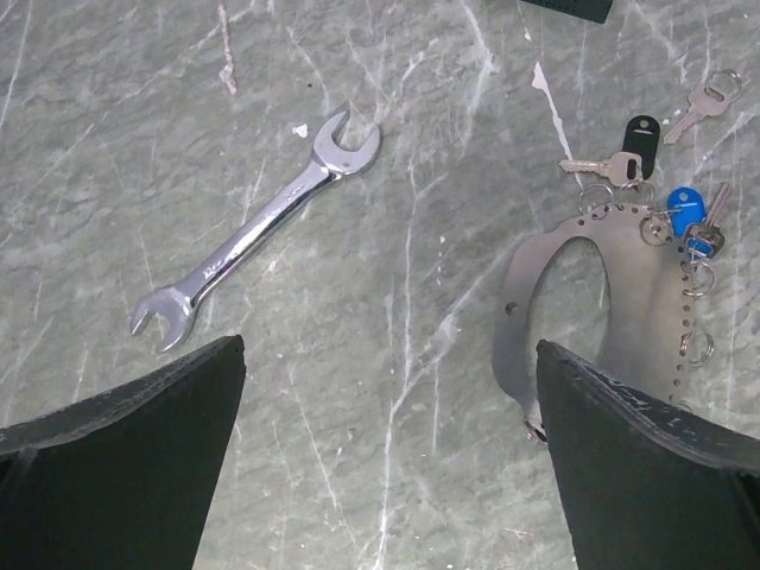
If the wrist camera were remounted upside down, on which side of the gripper would the plain silver key at pixel (709,100) show up in its photos, left or right? left
From which side should air be blown at the plain silver key at pixel (709,100) to move it away from the photo's middle, left or right? left
